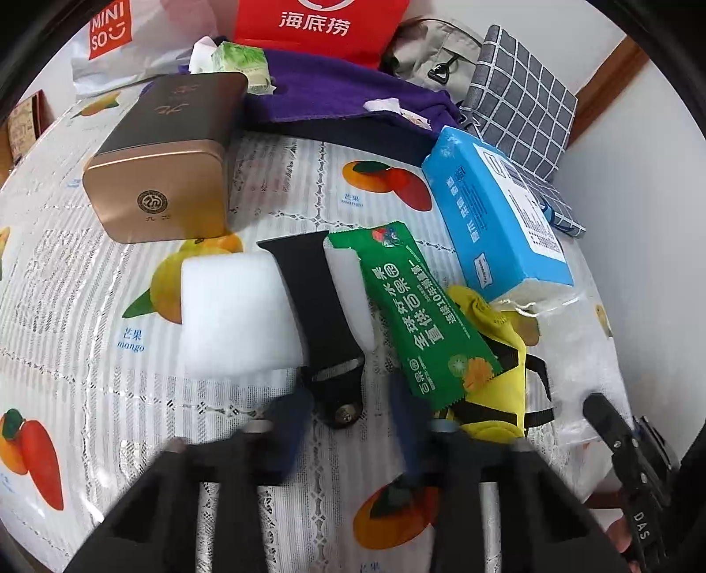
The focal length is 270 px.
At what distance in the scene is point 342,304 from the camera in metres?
0.117

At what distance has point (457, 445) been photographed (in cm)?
6.9

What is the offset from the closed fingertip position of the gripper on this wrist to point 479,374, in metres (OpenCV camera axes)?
(0.071, 0.002, 0.001)

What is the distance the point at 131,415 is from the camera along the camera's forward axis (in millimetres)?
91

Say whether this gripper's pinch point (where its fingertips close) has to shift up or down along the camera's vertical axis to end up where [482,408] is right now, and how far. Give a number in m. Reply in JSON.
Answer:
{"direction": "down", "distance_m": 0.023}

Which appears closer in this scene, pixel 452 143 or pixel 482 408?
pixel 482 408

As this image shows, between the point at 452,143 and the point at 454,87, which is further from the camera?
the point at 454,87

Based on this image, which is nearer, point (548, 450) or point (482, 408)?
point (482, 408)

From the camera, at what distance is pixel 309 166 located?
192 millimetres

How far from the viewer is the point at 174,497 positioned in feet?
0.142

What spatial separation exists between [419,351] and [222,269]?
0.103 m

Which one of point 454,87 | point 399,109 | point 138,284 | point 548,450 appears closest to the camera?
point 138,284

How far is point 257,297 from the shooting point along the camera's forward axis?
0.105 m

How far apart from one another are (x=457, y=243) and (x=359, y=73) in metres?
0.306

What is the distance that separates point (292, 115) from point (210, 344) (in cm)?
18.9

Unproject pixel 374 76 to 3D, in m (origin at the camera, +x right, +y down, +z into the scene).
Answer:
(0.038, -0.336, 0.287)

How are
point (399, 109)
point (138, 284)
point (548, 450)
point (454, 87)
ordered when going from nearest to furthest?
point (138, 284)
point (548, 450)
point (399, 109)
point (454, 87)

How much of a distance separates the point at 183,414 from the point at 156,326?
0.153 feet

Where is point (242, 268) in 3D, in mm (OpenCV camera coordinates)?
(-45, -16, 108)

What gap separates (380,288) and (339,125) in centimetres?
15.0

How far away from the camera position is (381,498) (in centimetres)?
11.3

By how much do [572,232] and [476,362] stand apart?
1.333 ft

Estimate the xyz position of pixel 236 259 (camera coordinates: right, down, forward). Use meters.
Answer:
(-0.048, -0.020, 0.109)

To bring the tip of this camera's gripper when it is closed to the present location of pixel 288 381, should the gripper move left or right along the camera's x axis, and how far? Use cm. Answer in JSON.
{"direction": "left", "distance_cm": 2.9}

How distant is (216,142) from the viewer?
96 millimetres

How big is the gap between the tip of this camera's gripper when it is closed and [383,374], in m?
0.022

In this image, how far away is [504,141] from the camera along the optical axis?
0.324m
